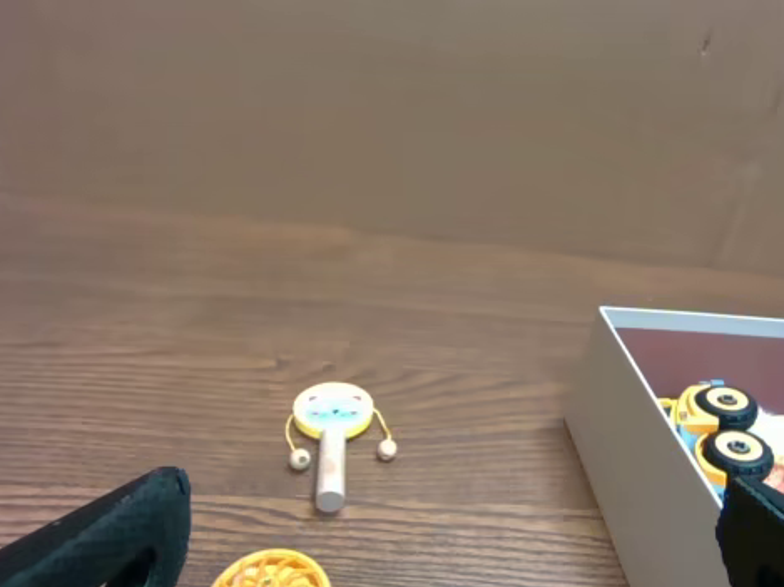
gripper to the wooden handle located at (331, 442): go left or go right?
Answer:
Easy: left.
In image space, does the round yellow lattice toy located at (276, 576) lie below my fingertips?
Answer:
Yes.
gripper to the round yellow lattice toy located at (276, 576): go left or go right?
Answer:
Easy: left.
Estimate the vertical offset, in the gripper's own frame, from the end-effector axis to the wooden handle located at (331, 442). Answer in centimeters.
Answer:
The TCP, moving up or down in the gripper's frame to center on the wooden handle located at (331, 442), needs to go 14 cm down.
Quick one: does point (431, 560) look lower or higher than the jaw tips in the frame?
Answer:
In the frame, point (431, 560) appears lower than the jaw tips.
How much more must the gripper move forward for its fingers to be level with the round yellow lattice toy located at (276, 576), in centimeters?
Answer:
The round yellow lattice toy located at (276, 576) is 8 cm ahead.
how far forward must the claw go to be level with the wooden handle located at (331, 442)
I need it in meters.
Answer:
Approximately 0.17 m.
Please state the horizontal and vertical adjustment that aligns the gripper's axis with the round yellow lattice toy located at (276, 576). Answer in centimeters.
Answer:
To line the gripper up with the round yellow lattice toy located at (276, 576) in its own frame, it should move 8 cm to the left and 13 cm down.
